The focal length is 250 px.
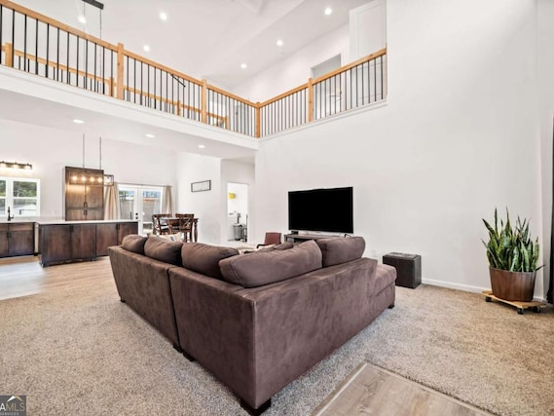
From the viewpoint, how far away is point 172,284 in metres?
1.83

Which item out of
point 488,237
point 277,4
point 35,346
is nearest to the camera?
point 35,346

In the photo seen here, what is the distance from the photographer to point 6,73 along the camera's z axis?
3.02 m

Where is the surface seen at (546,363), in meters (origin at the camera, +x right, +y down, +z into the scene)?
(1.89, 1.10, 1.79)

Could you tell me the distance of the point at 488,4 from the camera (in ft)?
10.8

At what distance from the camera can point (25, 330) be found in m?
2.32

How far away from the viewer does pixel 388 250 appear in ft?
13.4

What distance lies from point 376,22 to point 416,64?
5.18 feet

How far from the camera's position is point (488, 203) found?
3.25 m

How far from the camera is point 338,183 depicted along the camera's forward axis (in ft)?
15.6

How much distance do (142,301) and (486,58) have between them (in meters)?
4.97

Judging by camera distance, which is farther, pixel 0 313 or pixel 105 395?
pixel 0 313

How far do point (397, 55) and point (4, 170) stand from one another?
898 cm

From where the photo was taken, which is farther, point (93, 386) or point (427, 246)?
point (427, 246)

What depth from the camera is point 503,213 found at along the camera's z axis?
10.4 ft

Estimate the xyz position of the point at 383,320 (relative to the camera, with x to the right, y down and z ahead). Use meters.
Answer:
(1.05, 1.11, 2.51)

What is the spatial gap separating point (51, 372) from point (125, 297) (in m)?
1.14

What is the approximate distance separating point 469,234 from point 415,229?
0.65m

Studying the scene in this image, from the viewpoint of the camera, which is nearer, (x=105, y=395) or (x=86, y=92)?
(x=105, y=395)

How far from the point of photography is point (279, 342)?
140cm

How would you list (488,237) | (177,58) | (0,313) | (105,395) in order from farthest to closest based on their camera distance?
(177,58)
(488,237)
(0,313)
(105,395)

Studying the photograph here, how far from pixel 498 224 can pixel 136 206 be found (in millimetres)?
9521

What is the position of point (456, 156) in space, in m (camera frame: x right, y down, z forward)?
(2.44, -0.70, 3.47)
